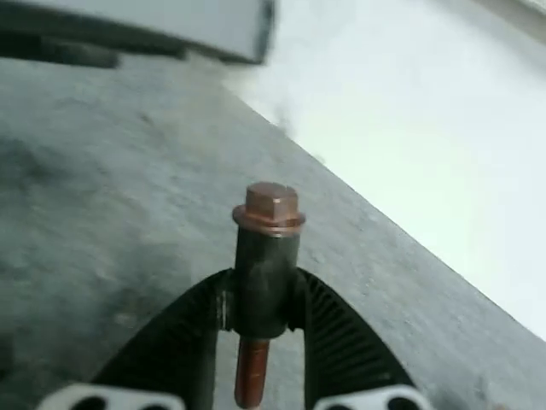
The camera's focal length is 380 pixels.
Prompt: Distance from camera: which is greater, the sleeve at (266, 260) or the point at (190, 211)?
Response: the point at (190, 211)

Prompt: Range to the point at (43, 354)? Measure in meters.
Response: 0.170 m

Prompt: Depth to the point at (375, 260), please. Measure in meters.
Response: 0.383 m

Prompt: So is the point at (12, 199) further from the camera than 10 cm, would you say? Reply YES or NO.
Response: YES

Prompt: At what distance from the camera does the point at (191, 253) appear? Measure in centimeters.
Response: 26.2 cm

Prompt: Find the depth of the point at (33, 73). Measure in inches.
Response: 12.8 in

